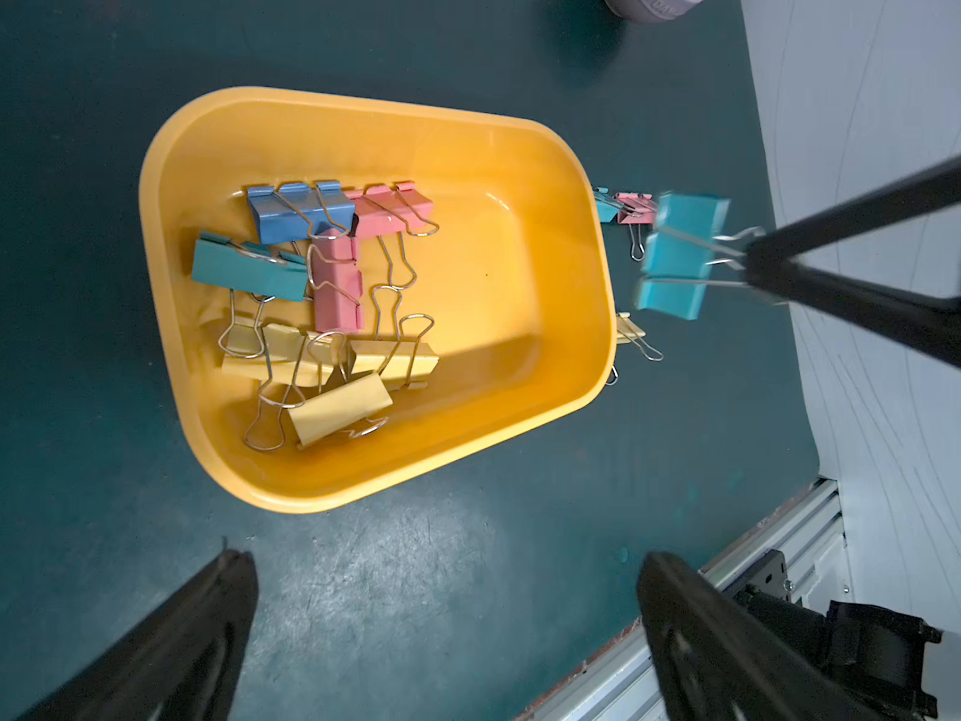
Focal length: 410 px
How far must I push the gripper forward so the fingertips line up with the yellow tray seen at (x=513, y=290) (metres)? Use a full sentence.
The fingertips would draw level with the yellow tray seen at (x=513, y=290) after a forward move of 0.221 m.

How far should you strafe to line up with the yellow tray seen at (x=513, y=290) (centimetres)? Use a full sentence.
Compared with the fingertips, the yellow tray seen at (x=513, y=290) sits off to the side by 4.7 cm to the right.

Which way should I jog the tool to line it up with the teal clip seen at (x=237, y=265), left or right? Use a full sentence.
Horizontally, the teal clip seen at (x=237, y=265) is offset from the gripper to the left.

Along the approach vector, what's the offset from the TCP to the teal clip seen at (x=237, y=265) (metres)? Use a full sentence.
The axial distance from the jaws to the teal clip seen at (x=237, y=265) is 0.123 m.

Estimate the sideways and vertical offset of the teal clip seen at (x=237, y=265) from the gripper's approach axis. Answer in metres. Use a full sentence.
To line the gripper up with the teal clip seen at (x=237, y=265) in its own frame, it should move 0.098 m to the left and 0.033 m up.

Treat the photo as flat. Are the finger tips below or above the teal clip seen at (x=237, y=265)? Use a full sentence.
In the photo, the finger tips are below the teal clip seen at (x=237, y=265).

